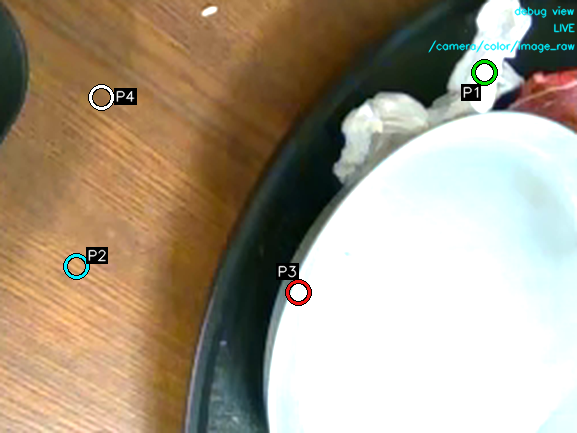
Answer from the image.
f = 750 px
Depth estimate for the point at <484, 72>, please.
27.7 centimetres
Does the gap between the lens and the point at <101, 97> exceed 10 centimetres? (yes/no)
yes
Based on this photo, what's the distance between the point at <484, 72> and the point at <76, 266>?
16.2 centimetres
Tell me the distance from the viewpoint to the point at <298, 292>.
26.9 centimetres
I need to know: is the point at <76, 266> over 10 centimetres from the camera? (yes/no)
yes
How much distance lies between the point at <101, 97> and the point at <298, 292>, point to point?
9.7 centimetres
